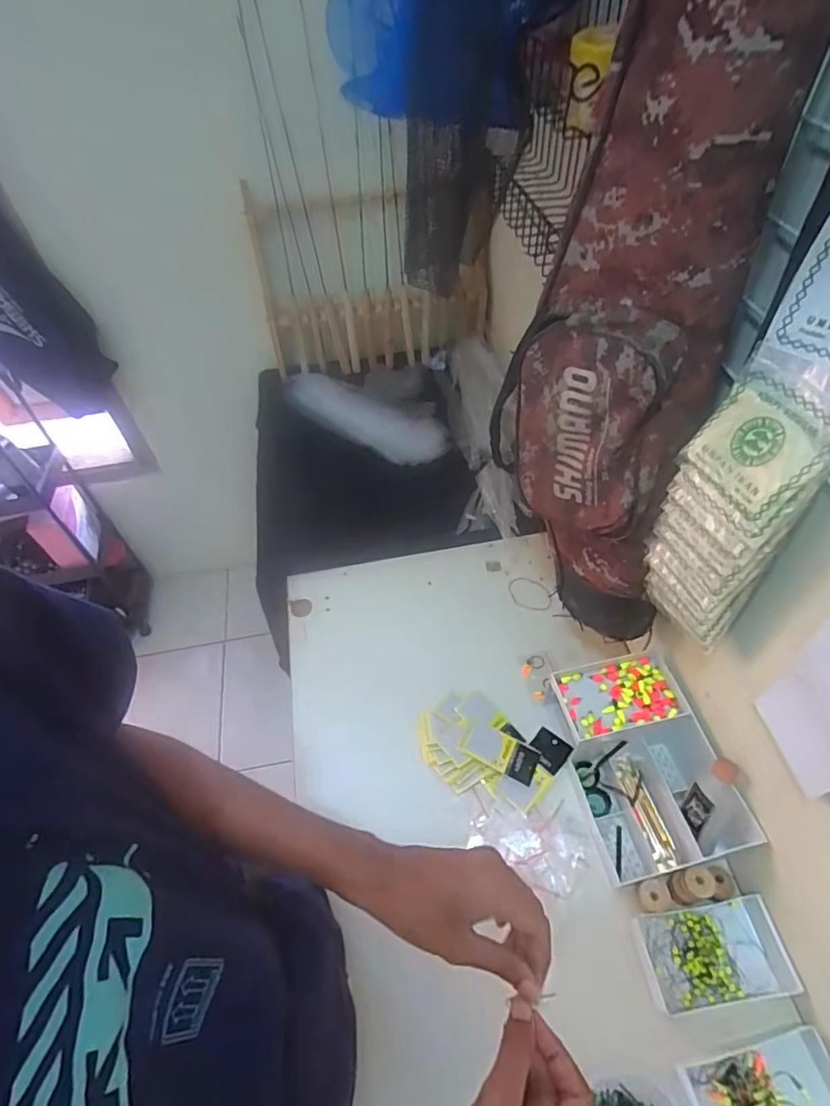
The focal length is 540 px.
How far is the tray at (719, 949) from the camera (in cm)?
57.2
